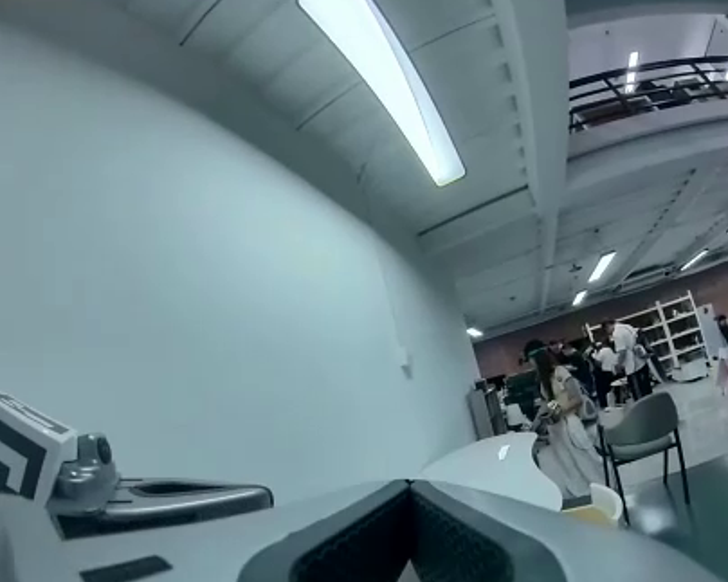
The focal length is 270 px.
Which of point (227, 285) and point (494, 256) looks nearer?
point (227, 285)

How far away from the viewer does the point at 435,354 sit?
6.058ft

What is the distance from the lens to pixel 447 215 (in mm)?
2414

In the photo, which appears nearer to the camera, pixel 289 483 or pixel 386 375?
pixel 289 483

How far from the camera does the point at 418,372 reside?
151.9cm

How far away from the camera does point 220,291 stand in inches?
28.74

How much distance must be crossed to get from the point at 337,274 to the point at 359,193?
792mm

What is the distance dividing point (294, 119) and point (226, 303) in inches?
44.99

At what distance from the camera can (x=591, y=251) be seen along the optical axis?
3396mm

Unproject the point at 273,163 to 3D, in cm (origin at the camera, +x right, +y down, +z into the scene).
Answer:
(-39.1, -54.7, 115.0)

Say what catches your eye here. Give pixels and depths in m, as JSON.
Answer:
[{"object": "drawer", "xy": [606, 503], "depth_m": 0.438}]

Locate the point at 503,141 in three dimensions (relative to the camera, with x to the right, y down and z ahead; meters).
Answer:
(0.906, -1.071, 1.673)

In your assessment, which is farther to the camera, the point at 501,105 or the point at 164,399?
the point at 501,105

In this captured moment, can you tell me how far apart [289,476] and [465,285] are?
12.338 feet

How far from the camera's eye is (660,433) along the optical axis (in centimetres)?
81.3

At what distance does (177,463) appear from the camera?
446mm

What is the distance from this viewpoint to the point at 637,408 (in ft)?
2.98

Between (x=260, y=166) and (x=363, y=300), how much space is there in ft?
2.37
